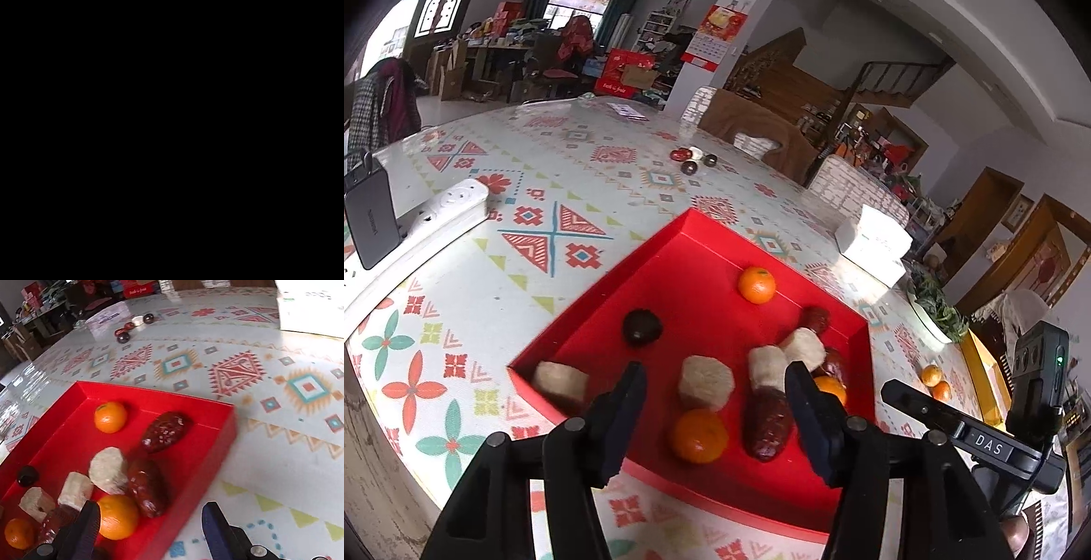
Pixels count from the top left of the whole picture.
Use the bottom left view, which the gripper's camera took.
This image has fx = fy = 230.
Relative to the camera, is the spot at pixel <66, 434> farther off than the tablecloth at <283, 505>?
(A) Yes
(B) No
A
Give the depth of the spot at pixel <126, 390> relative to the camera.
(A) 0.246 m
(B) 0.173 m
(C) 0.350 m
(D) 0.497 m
A
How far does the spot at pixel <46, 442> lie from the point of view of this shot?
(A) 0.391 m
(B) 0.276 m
B
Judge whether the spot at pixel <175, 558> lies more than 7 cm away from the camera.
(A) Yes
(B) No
A
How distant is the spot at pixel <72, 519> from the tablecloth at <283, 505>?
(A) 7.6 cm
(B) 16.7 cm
B
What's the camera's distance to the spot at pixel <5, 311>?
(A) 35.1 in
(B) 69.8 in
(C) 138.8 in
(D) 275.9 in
C
